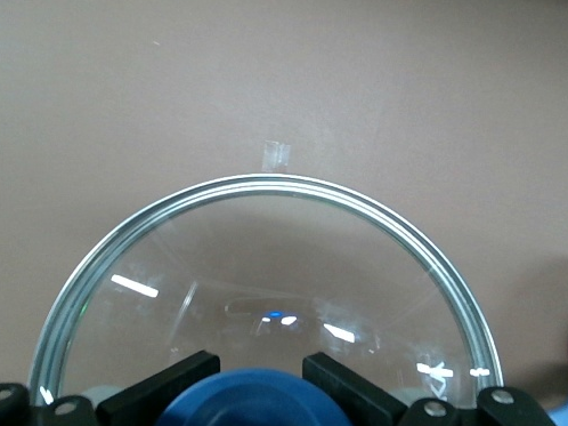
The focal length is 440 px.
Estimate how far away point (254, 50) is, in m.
0.423
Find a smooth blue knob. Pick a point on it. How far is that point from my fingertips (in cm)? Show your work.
Where the fingertips would meet: pixel (264, 353), depth ≈ 16.4 cm
Smooth blue knob: pixel (252, 416), depth ≈ 11.3 cm
Ahead = object depth - fingertip depth = 11.3 - 16.4 = -5.1 cm
Right of the fingertips ≈ 0.0 cm
Down from the fingertips ≈ -0.3 cm
Total distance = sqrt(ahead^2 + right^2 + down^2) = sqrt((-5.1)^2 + 0.0^2 + (-0.3)^2) = 5.1 cm
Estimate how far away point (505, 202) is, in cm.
43.3
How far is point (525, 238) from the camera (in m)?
0.434
